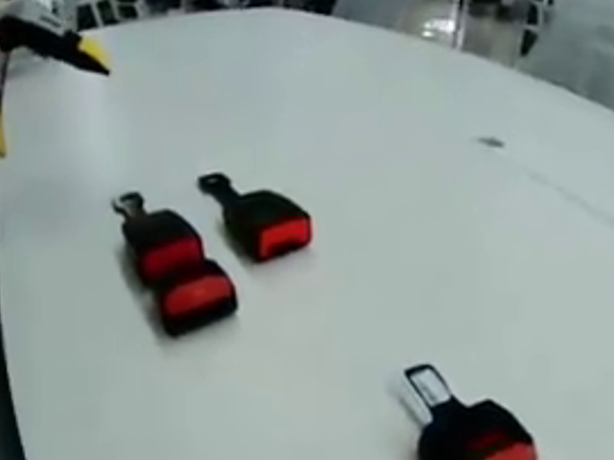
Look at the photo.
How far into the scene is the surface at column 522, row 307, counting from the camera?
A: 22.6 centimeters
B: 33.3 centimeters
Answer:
B
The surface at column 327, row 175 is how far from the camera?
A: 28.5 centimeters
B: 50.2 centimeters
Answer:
B
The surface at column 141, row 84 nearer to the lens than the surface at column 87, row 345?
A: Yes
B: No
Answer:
B
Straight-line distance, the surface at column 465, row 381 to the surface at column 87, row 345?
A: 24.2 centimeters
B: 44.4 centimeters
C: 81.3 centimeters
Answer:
A
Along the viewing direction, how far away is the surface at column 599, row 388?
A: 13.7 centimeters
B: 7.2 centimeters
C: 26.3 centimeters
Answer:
C
